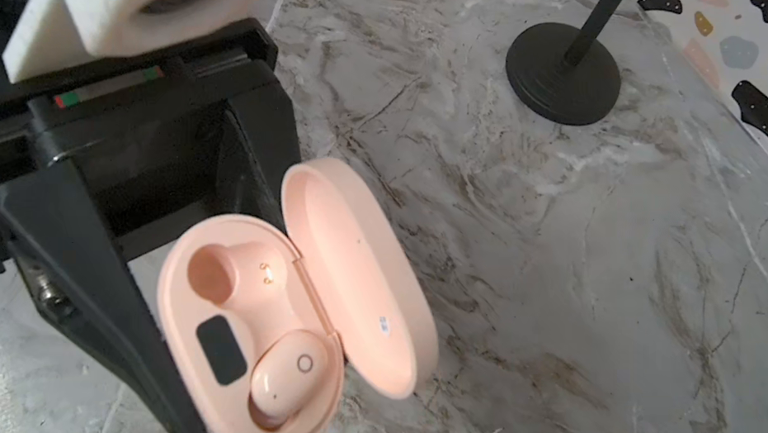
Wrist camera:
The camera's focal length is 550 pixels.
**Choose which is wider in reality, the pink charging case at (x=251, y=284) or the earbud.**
The pink charging case

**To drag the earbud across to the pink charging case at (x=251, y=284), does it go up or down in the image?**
Up

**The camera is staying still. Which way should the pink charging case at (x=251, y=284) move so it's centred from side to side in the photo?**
Right

